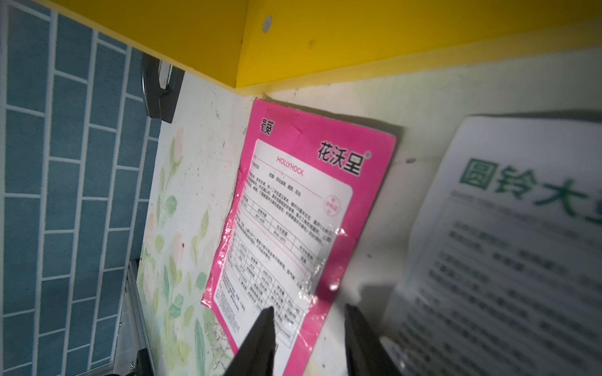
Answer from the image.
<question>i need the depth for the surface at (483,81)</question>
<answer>7.0 centimetres</answer>
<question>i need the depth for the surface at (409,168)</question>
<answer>8.4 centimetres</answer>
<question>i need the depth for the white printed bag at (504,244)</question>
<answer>6.4 centimetres</answer>
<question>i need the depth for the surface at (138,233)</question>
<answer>46.6 centimetres</answer>
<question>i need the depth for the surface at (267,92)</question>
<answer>15.1 centimetres</answer>
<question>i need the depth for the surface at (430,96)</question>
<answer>8.0 centimetres</answer>
